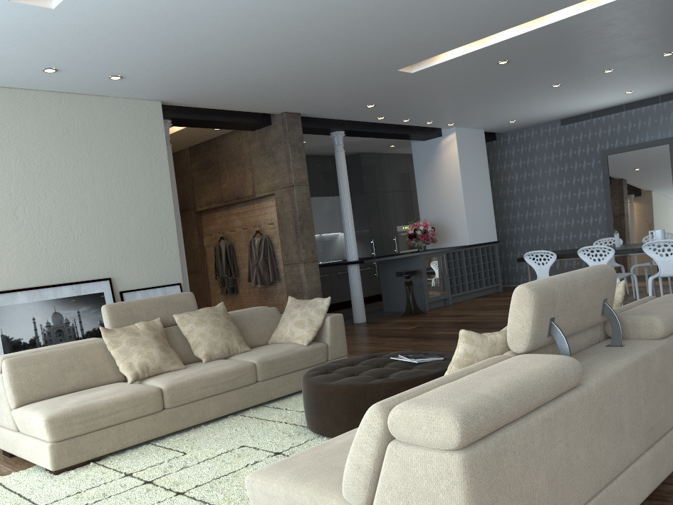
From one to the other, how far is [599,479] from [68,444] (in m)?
3.03

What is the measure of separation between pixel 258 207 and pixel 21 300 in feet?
12.4

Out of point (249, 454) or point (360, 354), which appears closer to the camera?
point (249, 454)

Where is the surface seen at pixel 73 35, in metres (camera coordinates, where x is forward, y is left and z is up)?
(4.77, 1.99, 1.64)

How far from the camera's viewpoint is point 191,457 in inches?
149

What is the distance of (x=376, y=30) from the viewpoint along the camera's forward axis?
547 centimetres

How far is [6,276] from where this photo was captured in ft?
18.7

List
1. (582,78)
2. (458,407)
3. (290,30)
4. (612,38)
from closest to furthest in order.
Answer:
1. (458,407)
2. (290,30)
3. (612,38)
4. (582,78)

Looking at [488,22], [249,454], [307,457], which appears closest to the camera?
[307,457]

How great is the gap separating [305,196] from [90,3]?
434cm

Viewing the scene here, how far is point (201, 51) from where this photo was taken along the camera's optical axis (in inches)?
216

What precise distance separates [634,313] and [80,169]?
5247mm

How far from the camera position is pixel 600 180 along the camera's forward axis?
11.0m

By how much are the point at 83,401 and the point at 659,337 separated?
3.32 m

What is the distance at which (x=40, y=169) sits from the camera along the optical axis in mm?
5978

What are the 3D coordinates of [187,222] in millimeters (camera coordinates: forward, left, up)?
(10058, 2368, 476)

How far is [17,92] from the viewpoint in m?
5.88

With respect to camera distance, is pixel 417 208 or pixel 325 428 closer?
pixel 325 428

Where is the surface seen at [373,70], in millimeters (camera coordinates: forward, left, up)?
(6717, -395, 1945)

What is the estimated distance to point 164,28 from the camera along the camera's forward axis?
486 cm

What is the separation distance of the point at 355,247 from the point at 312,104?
8.04ft

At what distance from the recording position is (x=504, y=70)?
7.42 meters
